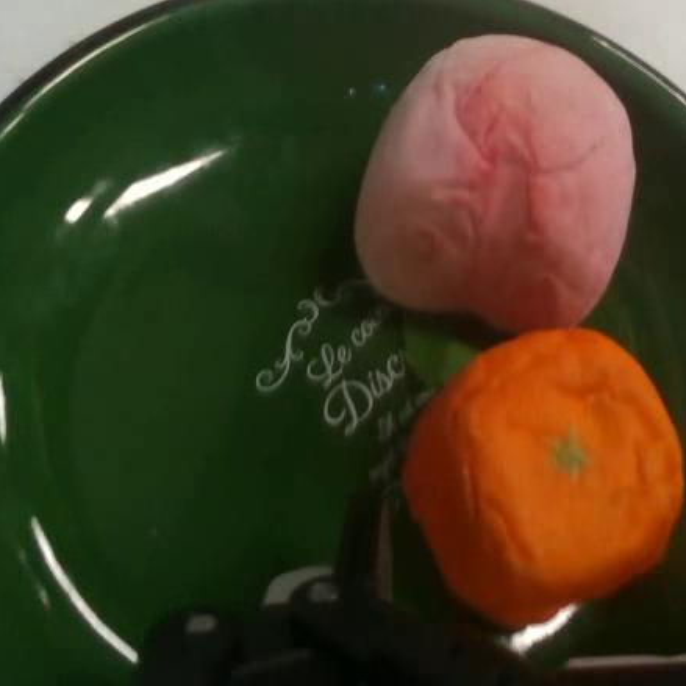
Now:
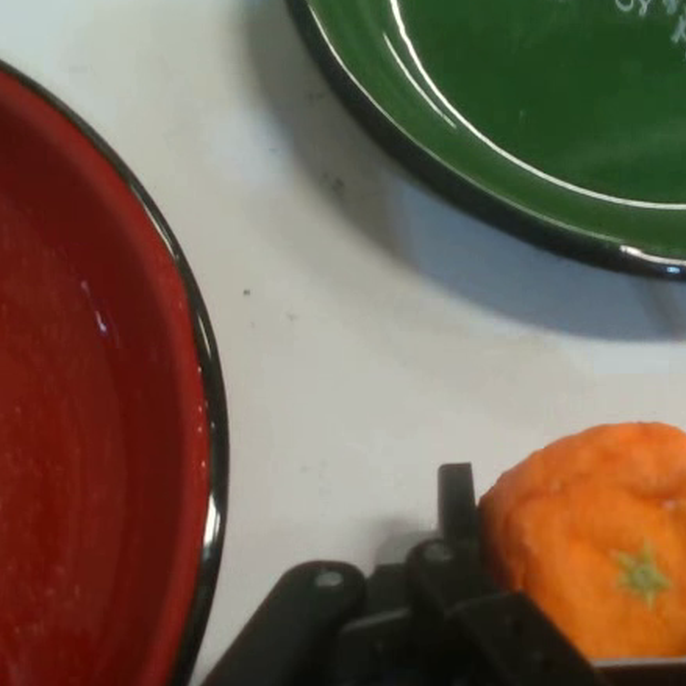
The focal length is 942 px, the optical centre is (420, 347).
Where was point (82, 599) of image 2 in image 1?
out of view
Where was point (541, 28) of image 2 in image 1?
[224, 426]
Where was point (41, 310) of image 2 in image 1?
out of view
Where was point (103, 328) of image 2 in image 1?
out of view
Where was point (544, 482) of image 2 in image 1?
moved
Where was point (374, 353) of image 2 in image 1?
out of view
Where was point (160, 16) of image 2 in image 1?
out of view
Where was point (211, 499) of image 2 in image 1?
out of view
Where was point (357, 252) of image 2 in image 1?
out of view
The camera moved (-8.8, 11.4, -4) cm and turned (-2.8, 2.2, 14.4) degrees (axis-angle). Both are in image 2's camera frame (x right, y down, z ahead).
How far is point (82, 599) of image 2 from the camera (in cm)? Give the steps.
In image 1: out of view, so can't triangulate
Depth by eye ≈ 20.8 cm
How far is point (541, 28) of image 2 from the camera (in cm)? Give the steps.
In image 1: (224, 426)
Lens distortion: small
Corrected for the turn = (224, 426) rotated by (2.8, -2.2, -14.4) degrees = (207, 432)
Disparity in y = 432 − 28 = 404 px
Pixels from centre = 432 − 347 = 85 px
Depth = (focal length × move down − pixels from centre × move ahead) ÷ disparity = (942 × 11.4 − 85 × (-4)) ÷ 404 = (10738.8 − (-340)) ÷ 404 = 11078.8 ÷ 404 = 27.4 cm
